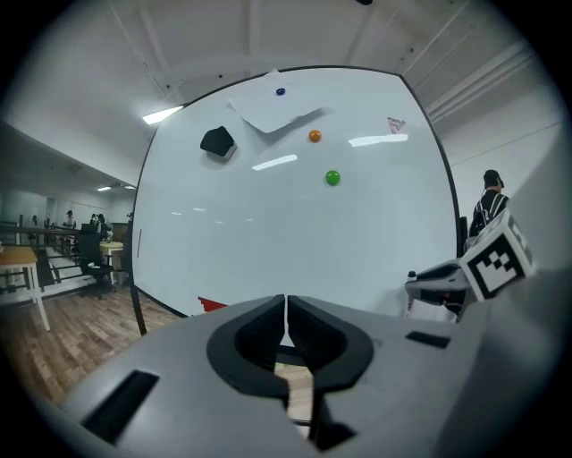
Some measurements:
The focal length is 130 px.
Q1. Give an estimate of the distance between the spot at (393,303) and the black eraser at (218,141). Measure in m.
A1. About 0.584 m, straight-line.

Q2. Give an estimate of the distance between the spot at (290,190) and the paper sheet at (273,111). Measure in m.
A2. About 0.256 m, straight-line.

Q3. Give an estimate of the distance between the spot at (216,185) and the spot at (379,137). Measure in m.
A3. About 0.444 m, straight-line.

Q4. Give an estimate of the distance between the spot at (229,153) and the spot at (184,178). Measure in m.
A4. About 0.194 m, straight-line.

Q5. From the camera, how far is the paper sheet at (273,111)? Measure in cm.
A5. Approximately 31.6 cm.

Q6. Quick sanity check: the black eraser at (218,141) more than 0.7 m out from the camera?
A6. Nope.

